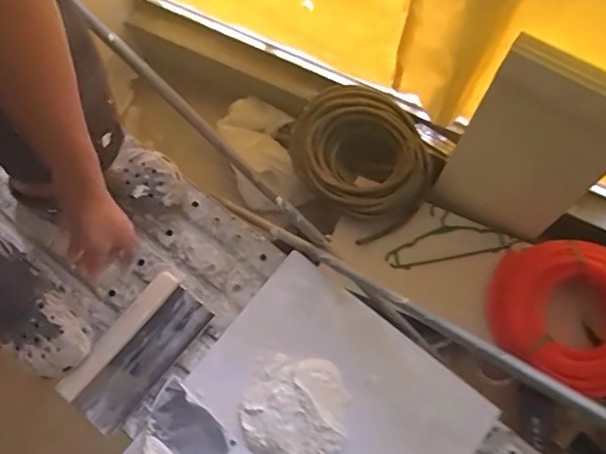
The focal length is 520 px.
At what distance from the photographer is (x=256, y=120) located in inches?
68.72

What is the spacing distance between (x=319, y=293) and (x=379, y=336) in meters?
0.12

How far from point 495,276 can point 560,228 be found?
26.0 centimetres

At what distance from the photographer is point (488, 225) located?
1569 millimetres

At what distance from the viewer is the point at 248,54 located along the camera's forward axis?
1706 mm

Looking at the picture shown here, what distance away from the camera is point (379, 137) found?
1.56 m

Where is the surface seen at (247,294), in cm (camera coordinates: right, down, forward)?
(-9.3, 11.5, 88.8)

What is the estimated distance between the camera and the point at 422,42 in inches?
51.44

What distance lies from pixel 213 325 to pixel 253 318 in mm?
67

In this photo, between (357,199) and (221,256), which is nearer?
(221,256)

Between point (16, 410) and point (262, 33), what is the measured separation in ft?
4.62

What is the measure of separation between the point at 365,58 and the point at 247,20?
0.39 meters

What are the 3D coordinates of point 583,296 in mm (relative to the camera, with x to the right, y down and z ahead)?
(760, 190, 1367)

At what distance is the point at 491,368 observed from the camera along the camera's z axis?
4.740 ft

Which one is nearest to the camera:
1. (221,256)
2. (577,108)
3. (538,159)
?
(221,256)

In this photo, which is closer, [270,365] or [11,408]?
[270,365]

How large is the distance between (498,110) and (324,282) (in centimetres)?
73.5

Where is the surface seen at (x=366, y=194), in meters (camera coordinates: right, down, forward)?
(0.189, -0.095, 1.525)

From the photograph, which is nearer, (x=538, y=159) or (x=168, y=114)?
(x=538, y=159)

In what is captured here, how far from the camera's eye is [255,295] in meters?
0.88

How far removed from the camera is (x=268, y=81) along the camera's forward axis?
5.576 feet

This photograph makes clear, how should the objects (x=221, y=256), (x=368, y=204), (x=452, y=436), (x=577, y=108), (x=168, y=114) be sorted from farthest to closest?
1. (x=168, y=114)
2. (x=368, y=204)
3. (x=577, y=108)
4. (x=221, y=256)
5. (x=452, y=436)

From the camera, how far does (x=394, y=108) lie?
1.55 m
